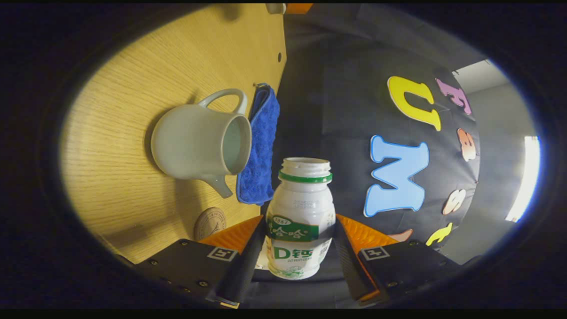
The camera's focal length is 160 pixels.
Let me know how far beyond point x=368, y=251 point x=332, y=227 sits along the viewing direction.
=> ~0.049 m
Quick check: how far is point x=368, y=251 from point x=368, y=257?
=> ~0.007 m
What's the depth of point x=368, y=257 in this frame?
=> ~0.063 m
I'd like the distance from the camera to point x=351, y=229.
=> ~0.104 m
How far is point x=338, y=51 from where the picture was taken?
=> ~0.597 m
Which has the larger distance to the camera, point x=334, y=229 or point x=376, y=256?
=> Point x=334, y=229
